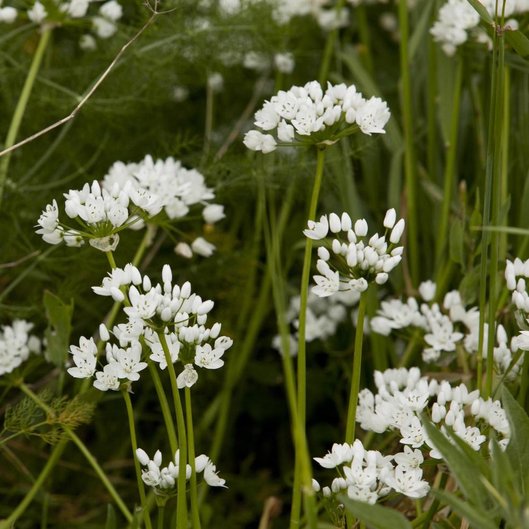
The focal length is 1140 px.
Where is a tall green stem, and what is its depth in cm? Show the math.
Position in the image: (304, 295)
Edge pixels: (299, 426), (319, 148)
Span in pixels = √((319 - 299)² + (426 - 148)²) = 279 px
True span ≈ 9.1 cm
Depth = focal length × true span / span in pixels = 1140 × 9.1 / 279 = 37.2 cm
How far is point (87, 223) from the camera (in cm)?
38.4
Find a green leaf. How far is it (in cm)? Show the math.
Position in the image: (458, 465)
Edge pixels: (424, 416), (485, 503)
Span in pixels = √((485 - 424)² + (503 - 416)²) = 106 px
True span ≈ 3.1 cm
Depth = focal length × true span / span in pixels = 1140 × 3.1 / 106 = 33.3 cm
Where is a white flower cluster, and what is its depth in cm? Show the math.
Position in the image: (146, 327)
Edge pixels: (71, 348), (218, 323)
Span in pixels = √((218 - 71)² + (348 - 323)²) = 149 px
True span ≈ 4.8 cm
Depth = focal length × true span / span in pixels = 1140 × 4.8 / 149 = 36.7 cm
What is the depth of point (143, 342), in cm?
36.9
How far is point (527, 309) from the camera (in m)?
0.380
